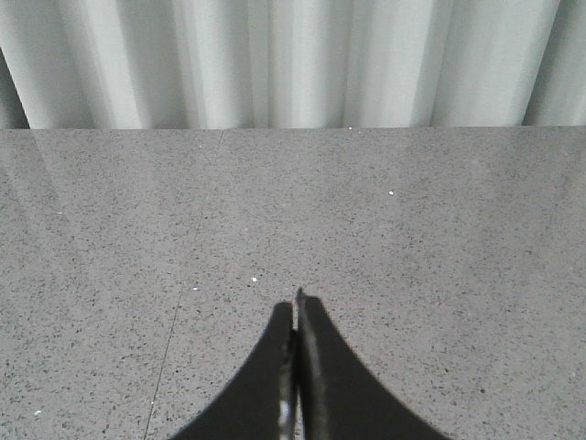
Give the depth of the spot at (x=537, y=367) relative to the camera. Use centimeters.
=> I'd say 34.6 cm.
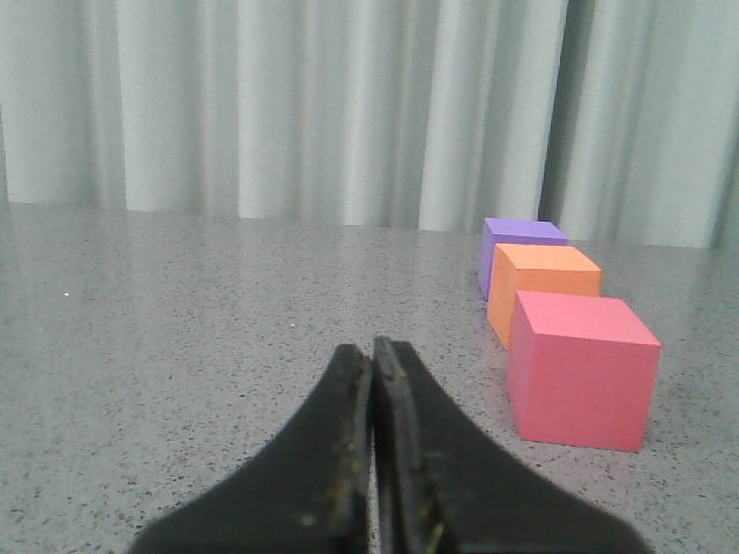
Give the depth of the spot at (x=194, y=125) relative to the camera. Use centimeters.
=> I'd say 71.9 cm.
